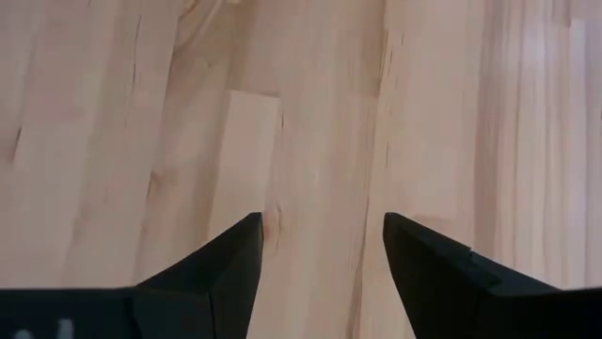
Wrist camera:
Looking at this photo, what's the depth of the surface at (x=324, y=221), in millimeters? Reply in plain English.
In camera coordinates, the surface at (x=324, y=221) has a depth of 262 mm.

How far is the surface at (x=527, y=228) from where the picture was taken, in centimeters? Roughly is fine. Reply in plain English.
Measured from the camera, the surface at (x=527, y=228) is 31 cm away.

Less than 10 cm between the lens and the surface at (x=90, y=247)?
No.

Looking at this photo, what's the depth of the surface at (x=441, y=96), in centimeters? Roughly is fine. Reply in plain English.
The surface at (x=441, y=96) has a depth from the camera of 30 cm.

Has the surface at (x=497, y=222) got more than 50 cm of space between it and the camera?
No.

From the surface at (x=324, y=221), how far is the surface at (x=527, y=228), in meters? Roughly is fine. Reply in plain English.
In the real scene, the surface at (x=324, y=221) and the surface at (x=527, y=228) are separated by 0.22 m, point to point.

